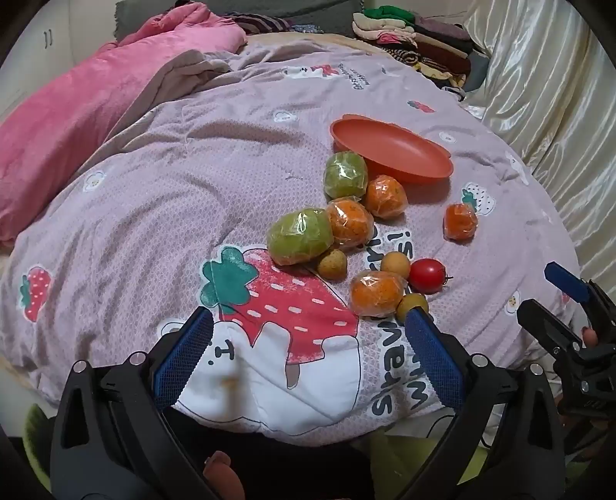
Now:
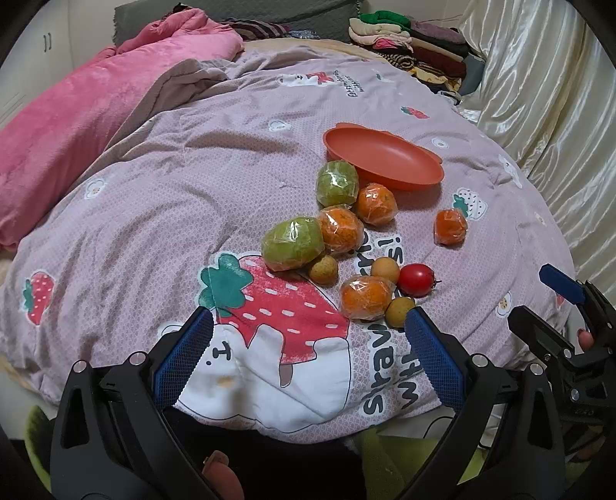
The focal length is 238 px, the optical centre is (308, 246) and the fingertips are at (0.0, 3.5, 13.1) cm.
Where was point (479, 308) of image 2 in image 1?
[489, 305]
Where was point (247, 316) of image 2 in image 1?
[252, 313]
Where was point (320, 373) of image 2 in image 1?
[329, 373]
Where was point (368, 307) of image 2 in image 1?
[379, 303]
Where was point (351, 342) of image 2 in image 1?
[361, 340]
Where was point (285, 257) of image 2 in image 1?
[293, 251]
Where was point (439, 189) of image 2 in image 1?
[448, 183]
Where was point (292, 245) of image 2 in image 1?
[301, 238]
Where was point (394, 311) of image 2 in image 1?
[405, 308]
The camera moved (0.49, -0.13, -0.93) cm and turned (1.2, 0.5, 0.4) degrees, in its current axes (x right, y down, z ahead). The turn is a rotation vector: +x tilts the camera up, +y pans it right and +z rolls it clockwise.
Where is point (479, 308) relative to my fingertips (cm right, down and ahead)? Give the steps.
In image 1: (489, 305)
Lens distortion: too large to triangulate
Estimated depth: about 18.5 cm
Right of the camera: about 17.0 cm
Down from the camera: about 6.2 cm
Offset = (right, down, depth) - fingertips = (17.0, 6.2, 18.5) - (0.0, 3.5, 13.1) = (17.0, 2.7, 5.4) cm
Between the fingers? no
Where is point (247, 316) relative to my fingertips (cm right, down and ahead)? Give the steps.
In image 1: (252, 313)
Lens distortion: small
With the camera's turn undone = (252, 313) rotated by (-1.2, -0.5, -0.4) degrees = (250, 319)
Parallax in x = 250 - 247 = 3 px, too small to triangulate
Estimated depth: about 16.2 cm
Right of the camera: about -4.4 cm
Down from the camera: about 5.1 cm
Offset = (right, down, depth) - fingertips = (-4.4, 5.1, 16.2) - (0.0, 3.5, 13.1) = (-4.4, 1.6, 3.1) cm
Between the fingers? no
